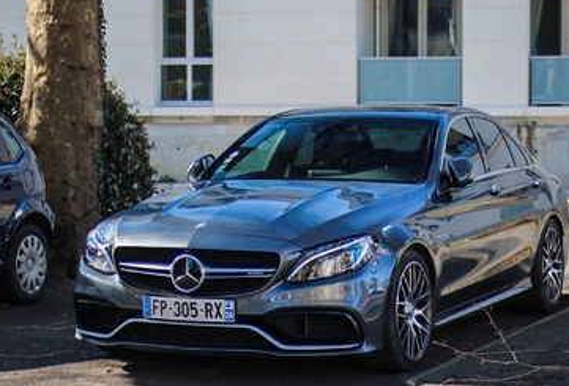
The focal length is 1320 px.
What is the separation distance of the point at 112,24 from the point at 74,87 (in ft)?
59.3

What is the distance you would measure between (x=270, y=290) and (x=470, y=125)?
9.33 feet

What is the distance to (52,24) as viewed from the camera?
1179cm

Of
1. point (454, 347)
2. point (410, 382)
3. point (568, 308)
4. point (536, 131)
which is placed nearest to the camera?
point (410, 382)

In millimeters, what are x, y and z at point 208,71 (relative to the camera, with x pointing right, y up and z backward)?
(-1682, 2701, -29379)

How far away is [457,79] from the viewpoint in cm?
2778

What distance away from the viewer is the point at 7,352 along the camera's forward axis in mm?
8569

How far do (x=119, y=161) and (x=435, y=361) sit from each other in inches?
254

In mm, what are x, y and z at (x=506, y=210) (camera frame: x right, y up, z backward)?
(1592, -125, -9393)

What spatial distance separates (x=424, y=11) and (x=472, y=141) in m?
19.5

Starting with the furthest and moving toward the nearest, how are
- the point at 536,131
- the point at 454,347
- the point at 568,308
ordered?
the point at 536,131
the point at 568,308
the point at 454,347

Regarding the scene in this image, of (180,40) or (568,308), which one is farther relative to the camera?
(180,40)

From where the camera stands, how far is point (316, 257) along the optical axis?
24.0ft

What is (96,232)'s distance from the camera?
26.2ft

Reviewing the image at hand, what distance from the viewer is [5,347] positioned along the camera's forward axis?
873 centimetres

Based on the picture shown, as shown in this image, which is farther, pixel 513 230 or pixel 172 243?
pixel 513 230

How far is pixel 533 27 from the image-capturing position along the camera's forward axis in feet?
90.6

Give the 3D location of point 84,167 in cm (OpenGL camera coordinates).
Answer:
(-181, 23, -1200)

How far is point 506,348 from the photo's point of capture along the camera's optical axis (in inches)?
324

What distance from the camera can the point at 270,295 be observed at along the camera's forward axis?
7276mm

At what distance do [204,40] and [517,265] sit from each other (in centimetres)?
2057

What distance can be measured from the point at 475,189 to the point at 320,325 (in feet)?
6.77

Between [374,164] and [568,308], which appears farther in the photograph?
[568,308]
